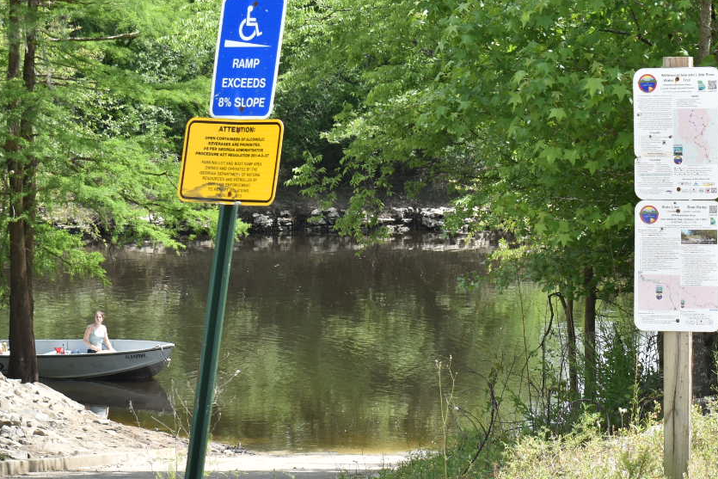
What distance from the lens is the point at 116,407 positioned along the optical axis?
26432mm

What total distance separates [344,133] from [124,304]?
23.1 m

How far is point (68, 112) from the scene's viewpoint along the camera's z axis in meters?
21.4

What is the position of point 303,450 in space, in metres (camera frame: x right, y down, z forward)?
(-0.95, 3.60, 21.57)

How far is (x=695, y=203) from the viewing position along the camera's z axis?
6302 millimetres

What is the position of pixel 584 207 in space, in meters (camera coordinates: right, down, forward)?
(2.24, -0.32, 12.57)

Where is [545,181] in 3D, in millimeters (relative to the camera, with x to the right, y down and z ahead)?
(1808, -557, 12264)

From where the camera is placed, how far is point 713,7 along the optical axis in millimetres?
12221

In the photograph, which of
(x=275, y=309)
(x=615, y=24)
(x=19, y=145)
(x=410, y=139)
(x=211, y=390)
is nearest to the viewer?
(x=211, y=390)

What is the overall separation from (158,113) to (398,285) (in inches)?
554

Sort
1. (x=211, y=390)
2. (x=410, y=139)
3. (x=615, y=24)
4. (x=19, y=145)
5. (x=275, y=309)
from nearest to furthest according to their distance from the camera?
(x=211, y=390)
(x=615, y=24)
(x=410, y=139)
(x=19, y=145)
(x=275, y=309)

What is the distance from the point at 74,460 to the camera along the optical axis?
16.8 metres

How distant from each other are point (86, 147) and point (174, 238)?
106 inches

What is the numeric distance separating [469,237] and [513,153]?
802 centimetres

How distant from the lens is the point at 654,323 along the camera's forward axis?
6.22 metres

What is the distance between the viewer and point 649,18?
40.2ft

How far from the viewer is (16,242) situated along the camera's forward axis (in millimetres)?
23023

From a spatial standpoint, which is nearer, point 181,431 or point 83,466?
point 83,466

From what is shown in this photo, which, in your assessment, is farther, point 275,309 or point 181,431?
point 275,309

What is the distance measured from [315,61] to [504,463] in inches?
393

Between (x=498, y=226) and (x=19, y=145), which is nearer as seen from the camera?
(x=498, y=226)

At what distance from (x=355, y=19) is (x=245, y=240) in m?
45.7

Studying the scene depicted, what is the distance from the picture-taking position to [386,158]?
1676 centimetres
